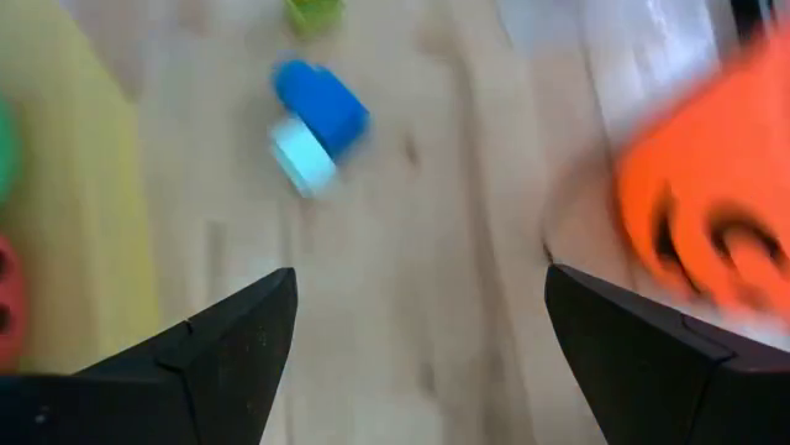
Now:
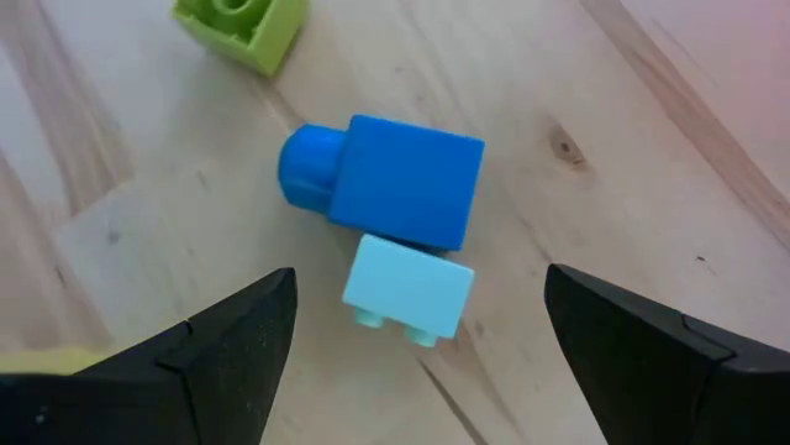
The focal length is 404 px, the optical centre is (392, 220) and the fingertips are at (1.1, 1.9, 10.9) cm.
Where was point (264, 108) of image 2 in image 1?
[290, 49]
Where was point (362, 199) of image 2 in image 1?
[303, 100]
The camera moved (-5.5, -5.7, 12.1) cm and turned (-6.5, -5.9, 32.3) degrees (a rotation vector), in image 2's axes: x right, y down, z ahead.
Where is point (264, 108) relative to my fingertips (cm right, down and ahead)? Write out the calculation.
In image 1: (290, 49)
Lens distortion: small
With the camera's turn undone = (290, 49) rotated by (6.5, 5.9, -32.3) degrees = (239, 74)
Parallax in y = 74 - 108 = -34 px
Pixels from centre = 74 - 220 = -146 px
Depth = (focal length · move down - pixels from centre · move ahead) / parallax = (404 · (-5.7) - (-146) · 12.1) / (-34) = (-2302.8 - (-1766.6)) / (-34) = -536.2 / (-34) = 15.8 cm
Right of the camera = (x - centre x) · depth / focal length = (264 - 392) · 15.8 / 404 = -5.0 cm
Down from the camera = (y - centre y) · depth / focal length = (108 - 220) · 15.8 / 404 = -4.4 cm
From the fingertips = (right, down, depth) - fingertips = (-5.0, -4.4, 15.8) - (1.1, 1.9, 10.9) = (-6.1, -6.3, 4.9) cm
If I closed now, would that point be between the fingertips? no
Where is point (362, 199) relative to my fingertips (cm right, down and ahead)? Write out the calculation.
In image 1: (303, 100)
Lens distortion: small
With the camera's turn undone = (303, 100) rotated by (6.5, 5.9, -32.3) degrees = (279, 111)
Parallax in y = 111 - 199 = -88 px
Pixels from centre = 111 - 220 = -109 px
Depth = (focal length · move down - pixels from centre · move ahead) / parallax = (404 · (-5.7) - (-109) · 12.1) / (-88) = (-2302.8 - (-1318.9)) / (-88) = -983.9 / (-88) = 11.2 cm
Right of the camera = (x - centre x) · depth / focal length = (362 - 392) · 11.2 / 404 = -0.8 cm
Down from the camera = (y - centre y) · depth / focal length = (199 - 220) · 11.2 / 404 = -0.6 cm
From the fingertips = (right, down, depth) - fingertips = (-0.8, -0.6, 11.2) - (1.1, 1.9, 10.9) = (-1.9, -2.5, 0.3) cm
If I closed now, would that point be between the fingertips? no
